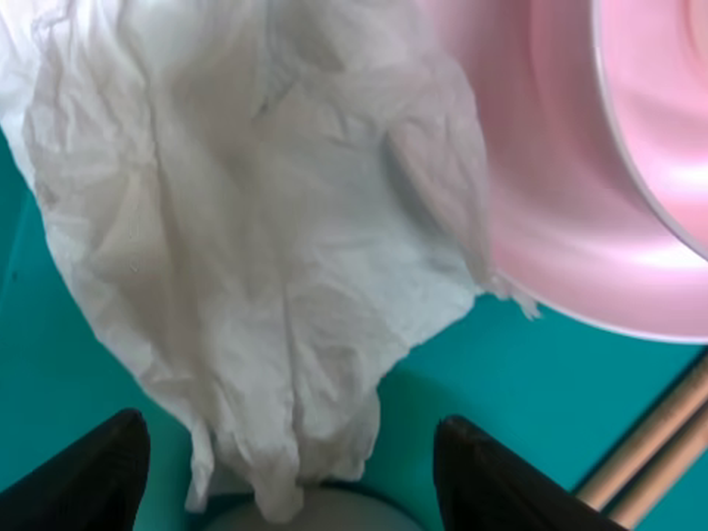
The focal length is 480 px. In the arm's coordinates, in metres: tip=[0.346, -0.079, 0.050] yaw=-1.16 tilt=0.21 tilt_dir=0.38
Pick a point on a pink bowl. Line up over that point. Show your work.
Pink bowl: at (584, 250)
Where the gripper would land: (289, 373)
Offset right in the picture: about 0.079 m
Offset up in the picture: about 0.030 m
Picture right, in the arm's axes = (cos(yaw), sin(yaw)) = (cos(-1.16), sin(-1.16)) = (0.399, -0.917)
Picture up, in the arm's axes = (-sin(yaw), cos(yaw)) = (0.917, 0.399)
Move = offset right * picture right + offset up * picture up = 0.079 * (0.399, -0.917) + 0.030 * (0.917, 0.399) = (0.059, -0.060) m
Target = tip + move = (0.346, -0.079) + (0.059, -0.060) = (0.405, -0.139) m
Distance to move = sqrt(0.059^2 + (-0.060)^2) = 0.084 m
Lined up before the move (within 0.02 m)? 0.084 >= 0.02, so no
